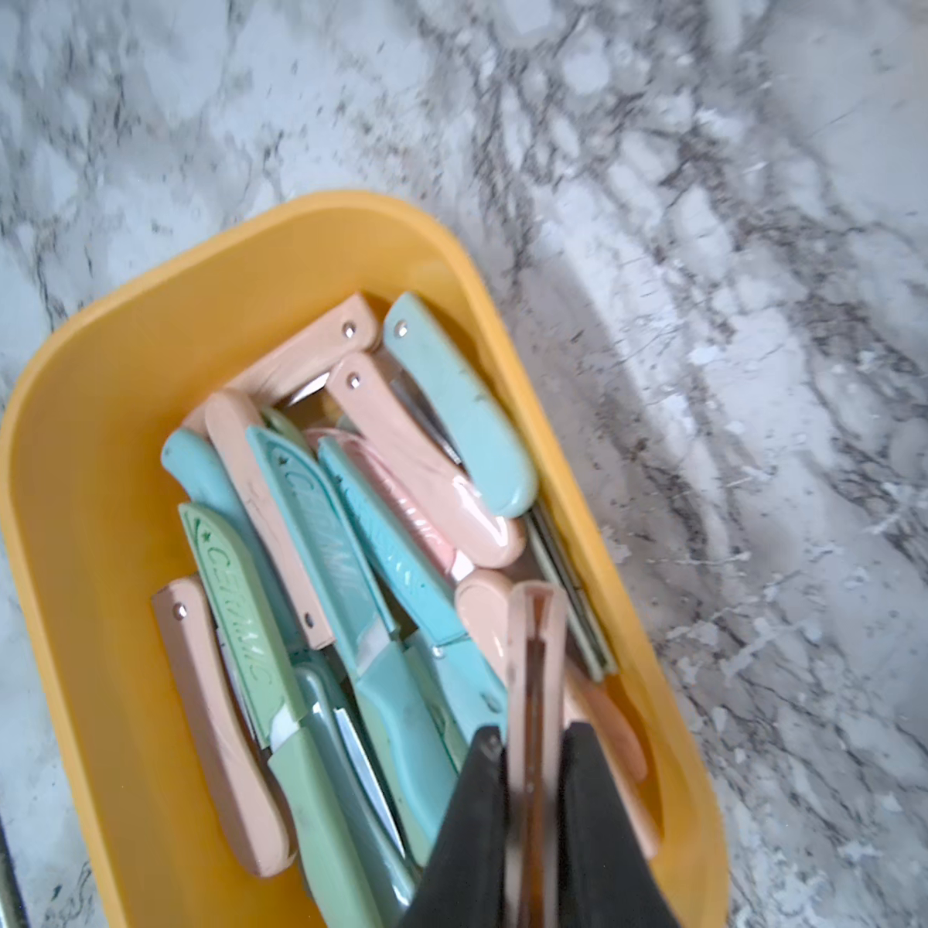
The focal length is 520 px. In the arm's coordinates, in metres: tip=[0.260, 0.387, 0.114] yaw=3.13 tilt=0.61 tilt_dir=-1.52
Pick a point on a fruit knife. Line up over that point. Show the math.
Fruit knife: at (536, 643)
Going straight down, the gripper lands at: (522, 757)
Offset right in the picture ≈ 0.003 m
Offset up in the picture ≈ 0.022 m
Picture right, in the arm's axes = (cos(yaw), sin(yaw)) = (cos(3.13), sin(3.13)) = (-1.000, 0.012)
Picture up, in the arm's axes = (-sin(yaw), cos(yaw)) = (-0.012, -1.000)
Move = offset right × picture right + offset up × picture up = 0.003 × (-1.000, 0.012) + 0.022 × (-0.012, -1.000) = (-0.003, -0.022) m
Goal = tip + move = (0.260, 0.387) + (-0.003, -0.022) = (0.257, 0.365) m
Distance to move = √((-0.003)² + (-0.022)²) = 0.022 m
Lined up before the move (within 0.02 m)? 0.022 ≥ 0.02, so no
